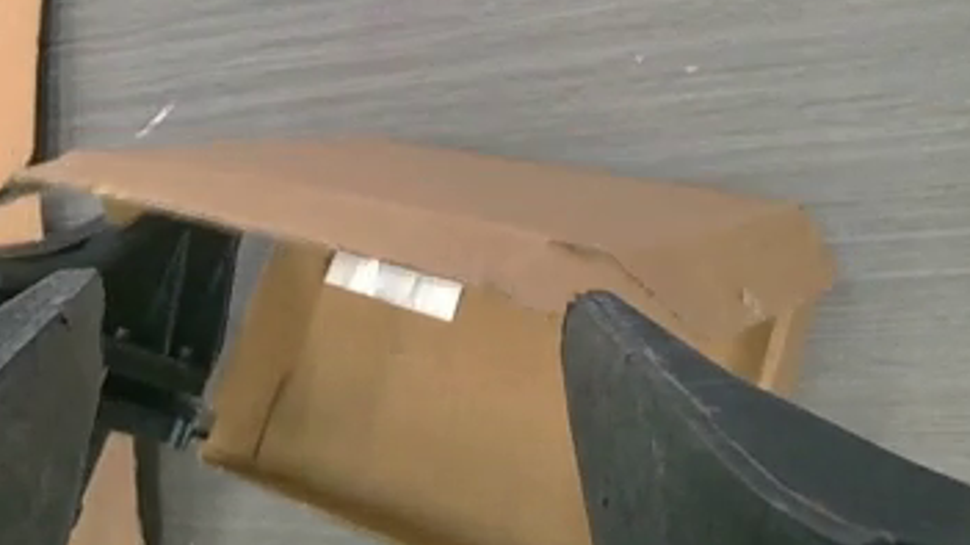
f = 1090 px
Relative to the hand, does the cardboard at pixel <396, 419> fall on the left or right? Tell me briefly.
The answer is right.

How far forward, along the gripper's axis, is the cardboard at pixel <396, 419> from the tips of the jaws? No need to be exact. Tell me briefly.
Approximately 0.13m.

